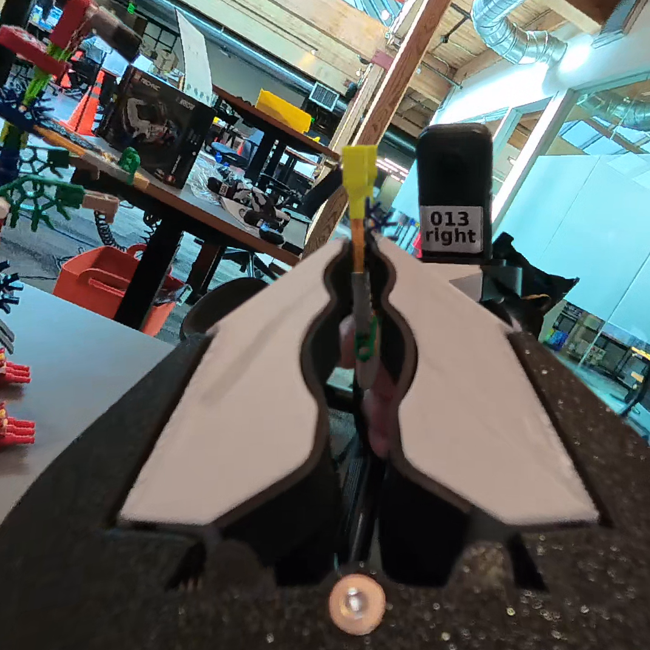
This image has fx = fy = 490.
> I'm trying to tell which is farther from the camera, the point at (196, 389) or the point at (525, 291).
the point at (525, 291)
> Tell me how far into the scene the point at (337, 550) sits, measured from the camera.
approximately 9.8 inches
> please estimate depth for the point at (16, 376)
approximately 12.2 inches
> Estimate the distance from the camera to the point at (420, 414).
approximately 3.1 inches
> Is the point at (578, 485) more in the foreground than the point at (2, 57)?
yes
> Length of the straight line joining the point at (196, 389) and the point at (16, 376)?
approximately 10.8 inches
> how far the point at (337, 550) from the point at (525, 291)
approximately 60.1 inches
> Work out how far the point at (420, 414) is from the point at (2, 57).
approximately 56.4 inches
